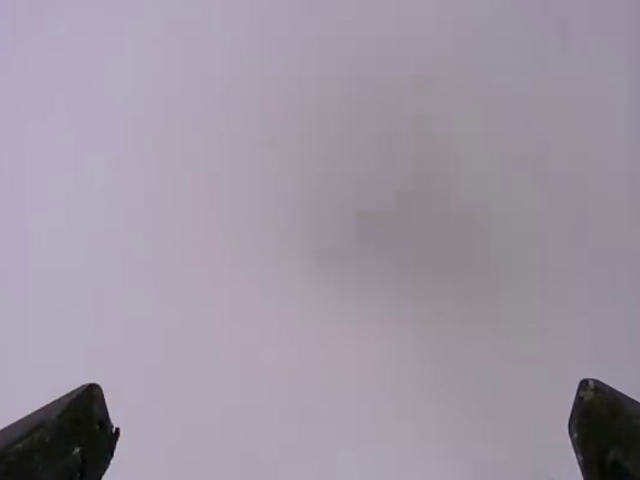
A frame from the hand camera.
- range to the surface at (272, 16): 17.2 cm
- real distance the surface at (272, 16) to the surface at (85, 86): 8.0 cm
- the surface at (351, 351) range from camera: 18.9 cm
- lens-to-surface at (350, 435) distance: 19.6 cm
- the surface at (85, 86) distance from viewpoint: 18.9 cm
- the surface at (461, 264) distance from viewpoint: 17.5 cm
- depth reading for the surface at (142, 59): 18.3 cm
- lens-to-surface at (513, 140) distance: 16.4 cm
